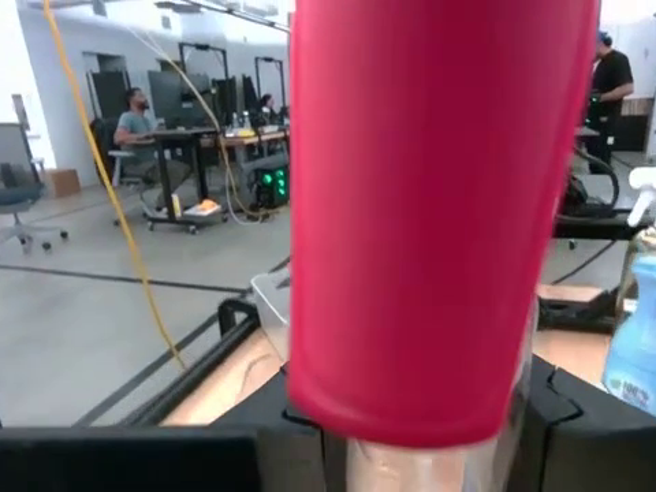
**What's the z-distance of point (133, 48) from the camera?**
~533.1 cm

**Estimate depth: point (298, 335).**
~6.7 cm

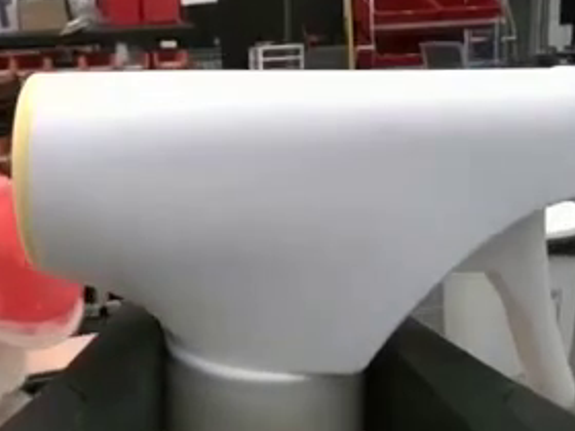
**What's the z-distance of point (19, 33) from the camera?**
~195.7 cm

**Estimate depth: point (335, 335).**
~8.6 cm

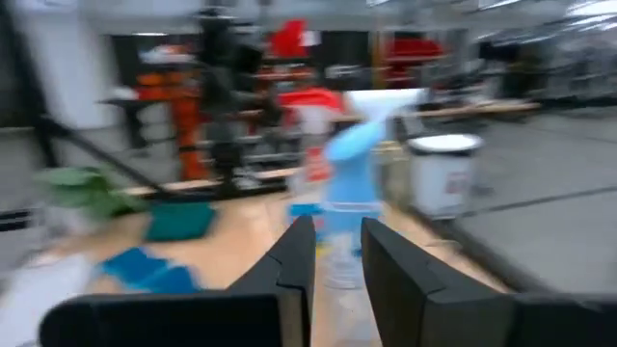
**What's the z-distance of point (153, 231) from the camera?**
~61.2 cm

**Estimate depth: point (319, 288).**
~45.9 cm

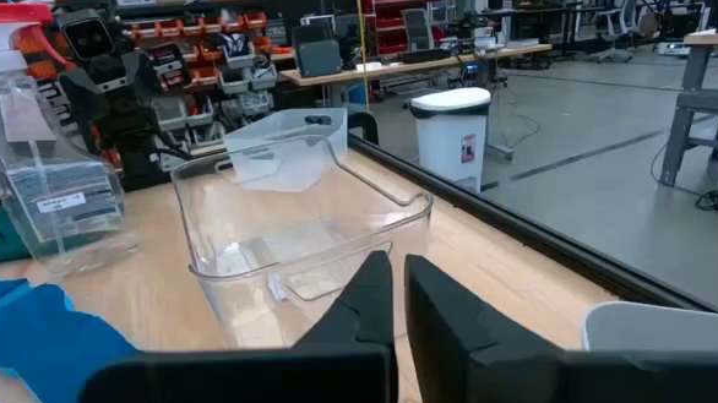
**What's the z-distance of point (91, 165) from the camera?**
~47.9 cm

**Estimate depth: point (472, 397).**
~5.8 cm

